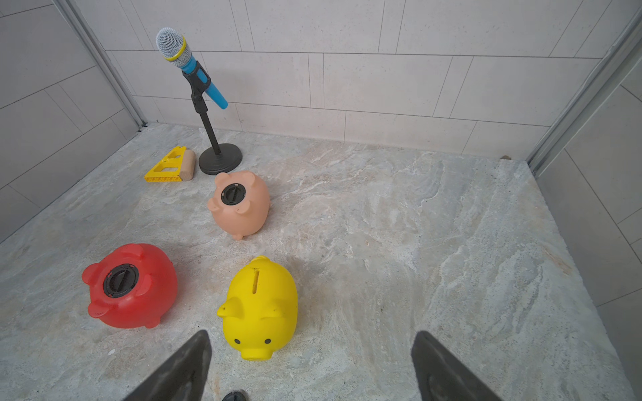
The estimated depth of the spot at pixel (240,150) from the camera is 637 millimetres.
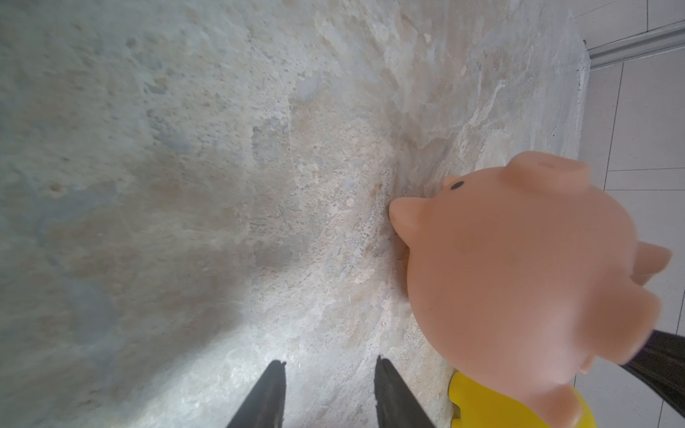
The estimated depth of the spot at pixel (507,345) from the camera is 111 millimetres.
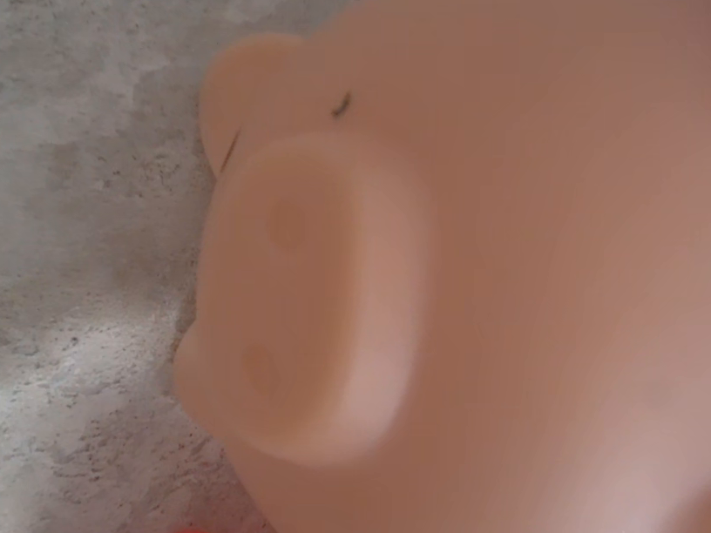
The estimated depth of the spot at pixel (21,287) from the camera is 110 millimetres.
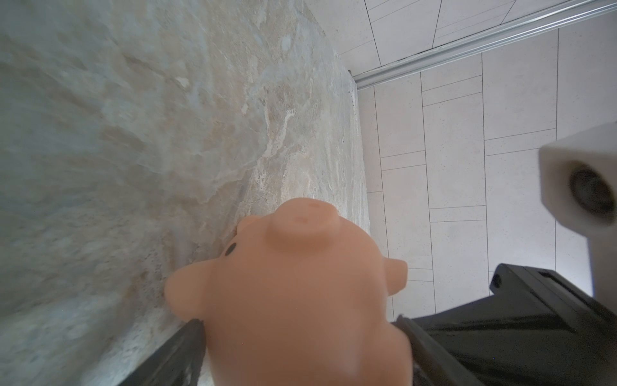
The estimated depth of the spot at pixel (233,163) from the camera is 152 millimetres.
